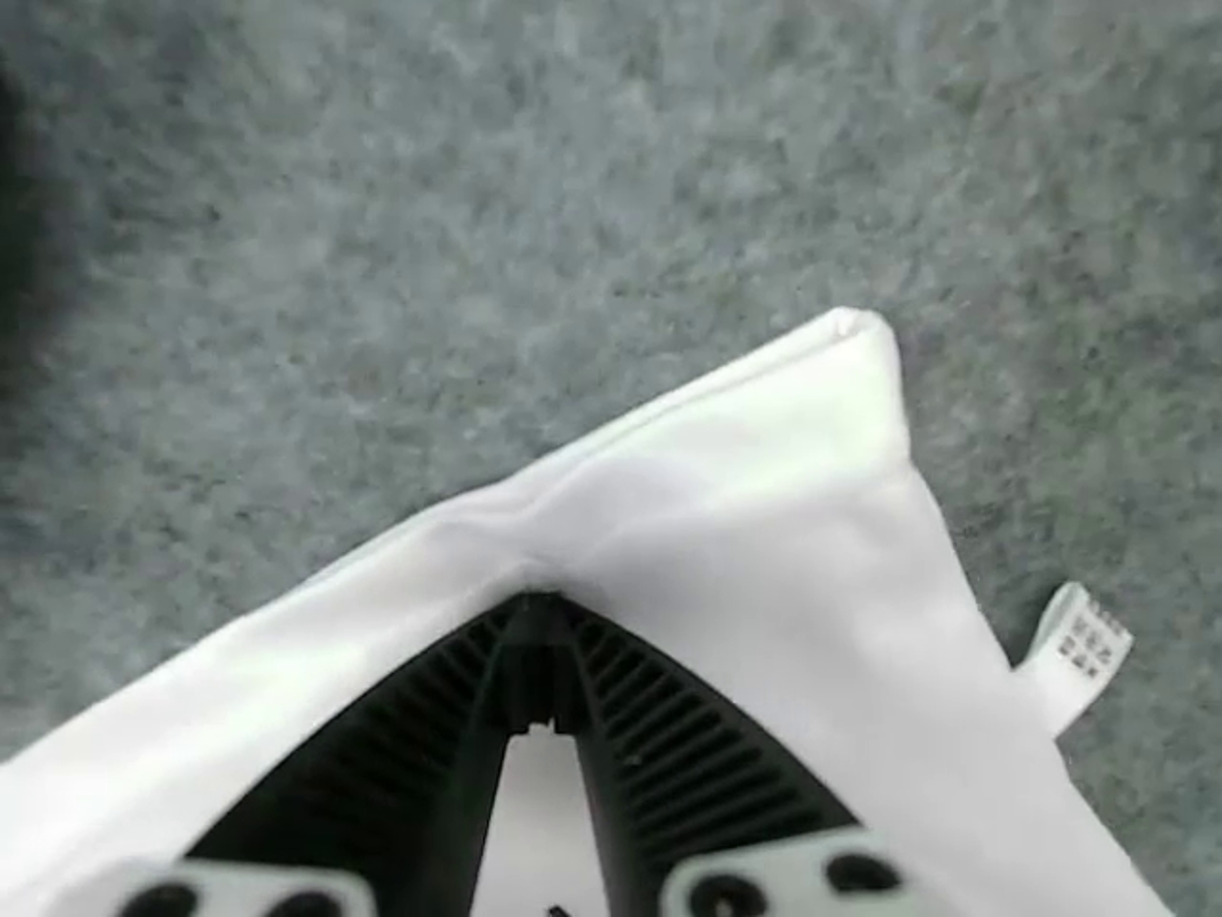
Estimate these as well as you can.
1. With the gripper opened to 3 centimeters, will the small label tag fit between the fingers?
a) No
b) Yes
b) Yes
